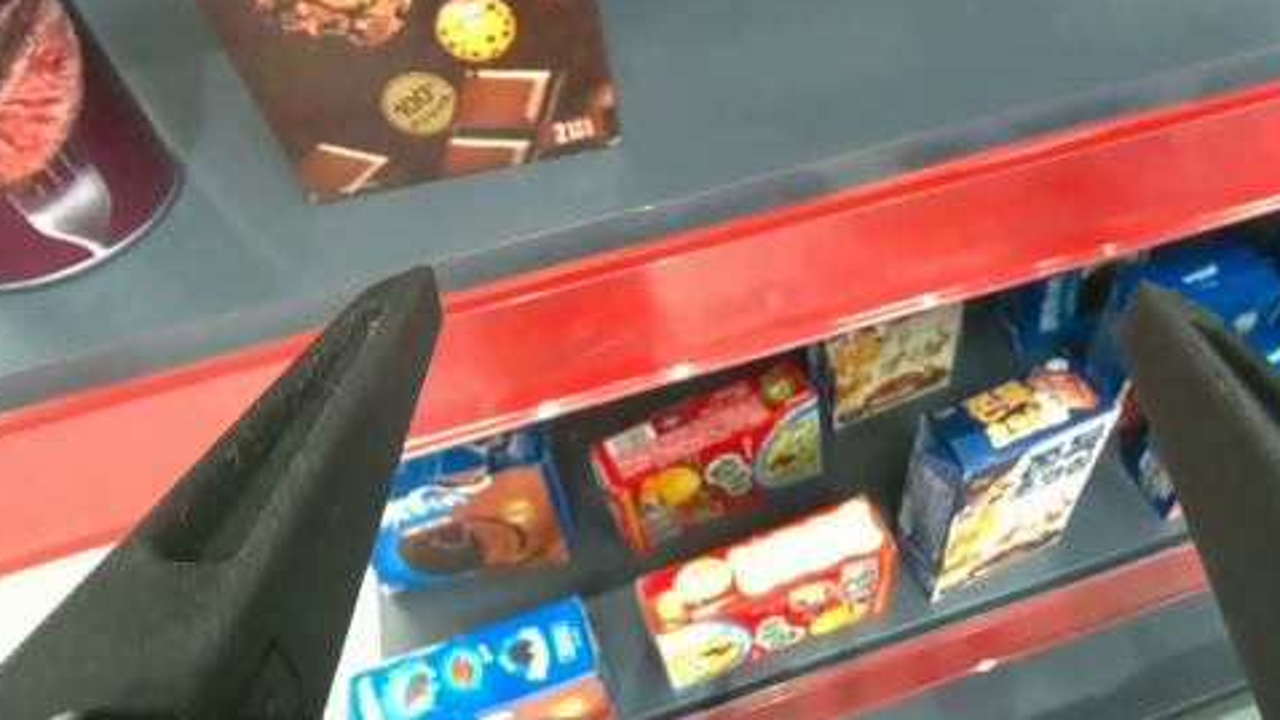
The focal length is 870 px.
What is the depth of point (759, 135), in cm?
27.5
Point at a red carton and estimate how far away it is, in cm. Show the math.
Position in the image: (791, 584)
Edges: (654, 636), (895, 546)
Apparent size = sqrt((895 - 654)**2 + (636 - 546)**2) = 257 px
Actual size ~ 16.3 cm
Distance = focal length * actual size / apparent size = 870 * 16.3 / 257 = 55.2 cm
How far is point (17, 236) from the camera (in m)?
0.232
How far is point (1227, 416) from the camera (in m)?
0.099
